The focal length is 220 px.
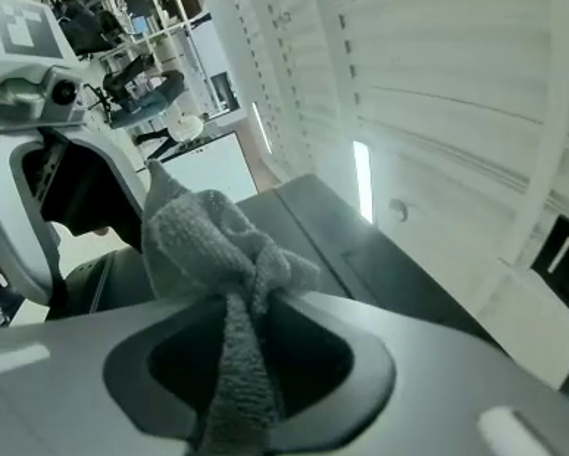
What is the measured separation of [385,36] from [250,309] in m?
1.92

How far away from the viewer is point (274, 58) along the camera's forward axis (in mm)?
2698

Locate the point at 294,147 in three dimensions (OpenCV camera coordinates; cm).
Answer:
(20.9, -144.1, 385.2)

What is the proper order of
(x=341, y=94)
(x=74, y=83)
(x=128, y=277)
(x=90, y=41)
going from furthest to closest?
(x=341, y=94)
(x=90, y=41)
(x=128, y=277)
(x=74, y=83)

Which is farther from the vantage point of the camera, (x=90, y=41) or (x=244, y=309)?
(x=90, y=41)

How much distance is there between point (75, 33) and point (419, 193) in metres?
3.17

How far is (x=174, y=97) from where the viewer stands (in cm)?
287.8

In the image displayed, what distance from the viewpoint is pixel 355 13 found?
48.99 inches

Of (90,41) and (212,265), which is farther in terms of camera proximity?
(90,41)

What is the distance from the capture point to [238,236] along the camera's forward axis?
10.7 cm

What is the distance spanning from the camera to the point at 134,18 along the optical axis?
2.14 meters

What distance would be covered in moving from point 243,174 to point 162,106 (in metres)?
1.95

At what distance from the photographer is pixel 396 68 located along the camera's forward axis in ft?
4.28

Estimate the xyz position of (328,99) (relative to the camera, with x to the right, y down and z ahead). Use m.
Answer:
(0.566, -1.498, 2.336)

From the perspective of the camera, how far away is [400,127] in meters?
1.63

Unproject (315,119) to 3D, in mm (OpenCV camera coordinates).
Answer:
(476, -1521, 2917)

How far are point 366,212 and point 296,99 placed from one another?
2264mm

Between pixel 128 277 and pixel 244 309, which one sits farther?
pixel 128 277

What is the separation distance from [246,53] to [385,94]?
11.822 ft

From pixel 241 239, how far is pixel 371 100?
2.16 m

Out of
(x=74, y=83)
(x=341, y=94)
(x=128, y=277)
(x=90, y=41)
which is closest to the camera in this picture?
(x=74, y=83)

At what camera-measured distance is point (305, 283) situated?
120 mm

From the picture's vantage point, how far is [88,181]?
0.409ft
